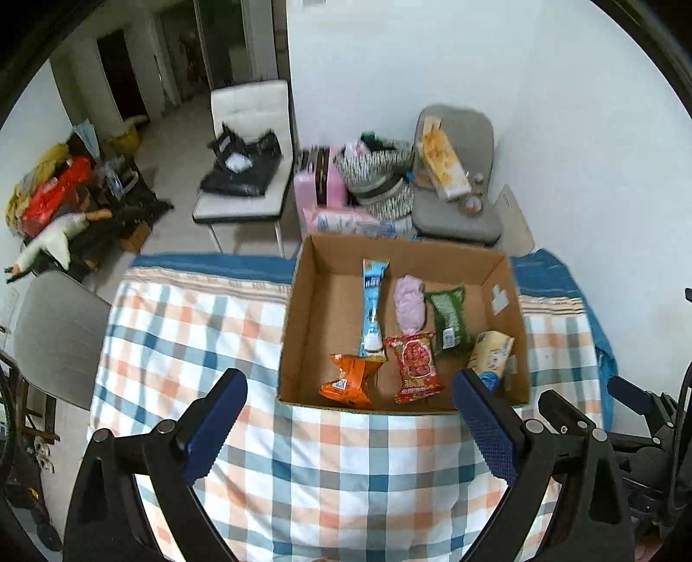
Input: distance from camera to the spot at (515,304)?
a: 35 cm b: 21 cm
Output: a
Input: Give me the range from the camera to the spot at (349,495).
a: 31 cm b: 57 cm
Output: a
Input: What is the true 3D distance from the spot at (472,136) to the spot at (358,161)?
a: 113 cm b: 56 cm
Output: b
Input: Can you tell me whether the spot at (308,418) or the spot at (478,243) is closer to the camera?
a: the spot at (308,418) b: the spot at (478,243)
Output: a
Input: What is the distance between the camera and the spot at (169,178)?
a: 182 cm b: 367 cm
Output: a
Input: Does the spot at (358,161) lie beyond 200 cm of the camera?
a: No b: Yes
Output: a
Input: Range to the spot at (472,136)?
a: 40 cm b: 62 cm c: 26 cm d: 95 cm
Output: d
